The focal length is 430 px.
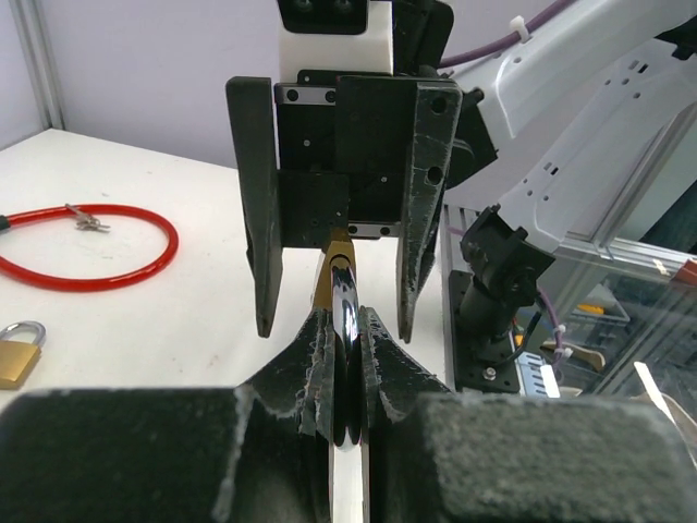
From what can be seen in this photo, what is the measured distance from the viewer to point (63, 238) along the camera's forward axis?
52.4 cm

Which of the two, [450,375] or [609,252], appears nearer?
[450,375]

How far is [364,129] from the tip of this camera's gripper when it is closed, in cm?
10.9

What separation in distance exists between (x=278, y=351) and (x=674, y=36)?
17.33 inches

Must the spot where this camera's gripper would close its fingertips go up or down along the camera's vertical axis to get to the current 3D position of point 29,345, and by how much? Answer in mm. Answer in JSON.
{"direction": "down", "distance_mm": 54}

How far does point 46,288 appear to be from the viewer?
45.3 cm

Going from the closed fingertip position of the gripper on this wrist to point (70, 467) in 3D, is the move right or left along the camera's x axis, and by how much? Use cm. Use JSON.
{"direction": "left", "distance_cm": 2.1}

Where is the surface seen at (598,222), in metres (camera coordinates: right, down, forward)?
(0.439, -0.076, 0.746)

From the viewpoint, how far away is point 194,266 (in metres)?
0.525

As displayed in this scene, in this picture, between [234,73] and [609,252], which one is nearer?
[234,73]

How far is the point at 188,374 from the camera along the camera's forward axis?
0.404 metres

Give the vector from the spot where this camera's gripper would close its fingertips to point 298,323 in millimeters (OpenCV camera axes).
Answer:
(-56, 46, 332)

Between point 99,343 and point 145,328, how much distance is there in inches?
1.69

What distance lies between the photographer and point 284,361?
0.095 meters

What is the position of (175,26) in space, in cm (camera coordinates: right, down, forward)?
(-27.3, -37.6, 66.5)

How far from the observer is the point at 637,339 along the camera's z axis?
2.278ft

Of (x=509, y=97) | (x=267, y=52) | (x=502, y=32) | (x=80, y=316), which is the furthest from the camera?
(x=267, y=52)

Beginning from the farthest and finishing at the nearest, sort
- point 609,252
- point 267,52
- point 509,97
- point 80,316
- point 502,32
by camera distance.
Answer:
point 609,252
point 267,52
point 502,32
point 80,316
point 509,97

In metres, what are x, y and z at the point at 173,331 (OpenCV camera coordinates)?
(-0.182, 0.068, 0.440)

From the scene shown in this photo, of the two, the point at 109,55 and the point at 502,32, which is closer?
the point at 502,32

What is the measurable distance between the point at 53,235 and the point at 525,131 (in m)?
0.693

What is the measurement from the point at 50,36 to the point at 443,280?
753 mm

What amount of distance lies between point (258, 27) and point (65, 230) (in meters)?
0.404

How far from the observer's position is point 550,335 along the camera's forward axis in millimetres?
545

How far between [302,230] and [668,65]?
1.086 ft

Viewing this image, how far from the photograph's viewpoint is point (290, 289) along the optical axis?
0.523 meters

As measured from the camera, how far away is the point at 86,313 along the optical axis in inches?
17.31
